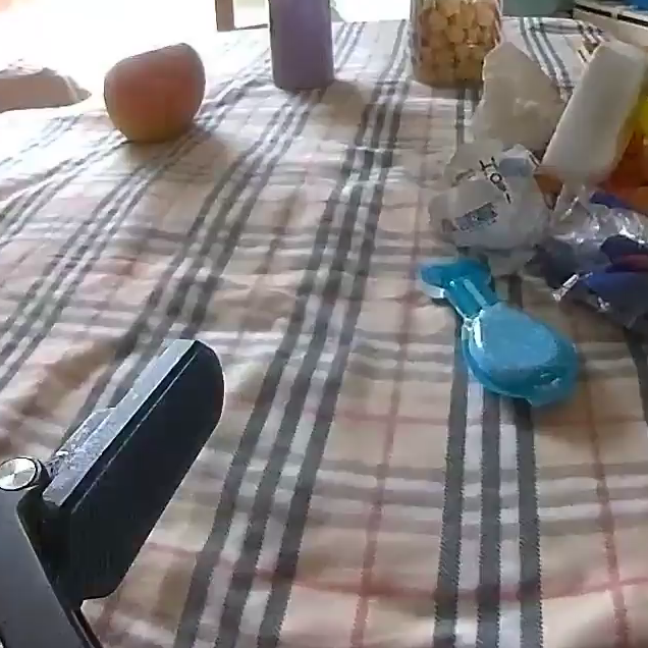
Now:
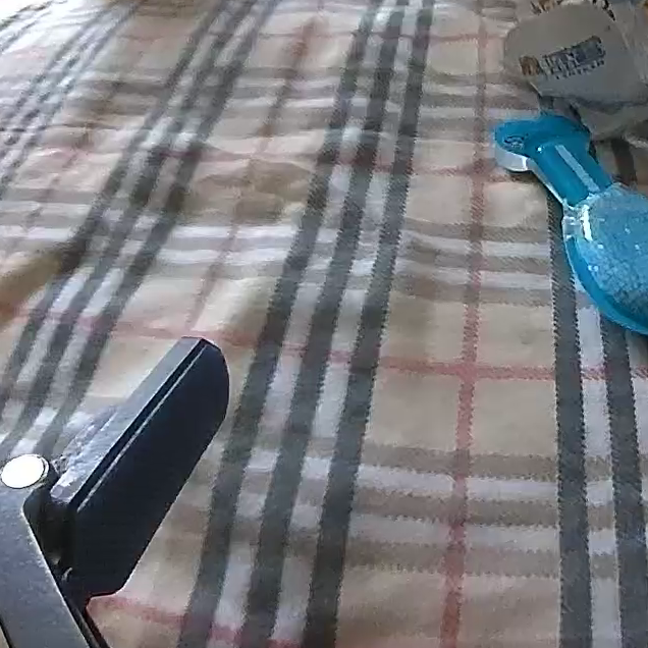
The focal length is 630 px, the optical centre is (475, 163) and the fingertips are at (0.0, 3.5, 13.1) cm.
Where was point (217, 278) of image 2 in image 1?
[229, 363]
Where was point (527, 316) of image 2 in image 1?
[434, 388]
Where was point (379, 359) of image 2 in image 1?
[335, 411]
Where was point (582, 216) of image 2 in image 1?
[474, 324]
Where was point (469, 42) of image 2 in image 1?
[410, 208]
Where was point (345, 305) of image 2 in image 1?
[314, 379]
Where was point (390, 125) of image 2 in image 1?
[350, 268]
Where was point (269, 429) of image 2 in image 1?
[262, 448]
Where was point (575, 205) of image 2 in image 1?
[471, 318]
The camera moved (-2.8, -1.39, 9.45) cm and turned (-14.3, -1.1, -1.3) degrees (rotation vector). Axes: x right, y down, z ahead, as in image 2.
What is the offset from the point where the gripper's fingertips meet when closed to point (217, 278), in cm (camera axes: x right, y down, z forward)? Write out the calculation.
Same point in image 1: (229, 363)
Lens distortion: too large to triangulate
Estimated depth ≈ 17.1 cm
Right of the camera ≈ -7.6 cm
Down from the camera ≈ 3.4 cm
From the fingertips = (right, down, depth) - fingertips = (-7.6, 3.4, 17.1) - (0.0, 3.5, 13.1) = (-7.6, -0.1, 4.0) cm
Between the fingers? no
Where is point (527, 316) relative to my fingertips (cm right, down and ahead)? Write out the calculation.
Same point in image 1: (434, 388)
Lens distortion: too large to triangulate
Estimated depth ≈ 16.9 cm
Right of the camera = (x - centre x) × depth / focal length = (527 - 475) × 16.9 / 630 = 1.4 cm
Down from the camera = (y - centre y) × depth / focal length = (316 - 163) × 16.9 / 630 = 4.1 cm
From the fingertips = (right, down, depth) - fingertips = (1.4, 4.1, 16.9) - (0.0, 3.5, 13.1) = (1.4, 0.6, 3.8) cm
Between the fingers? no
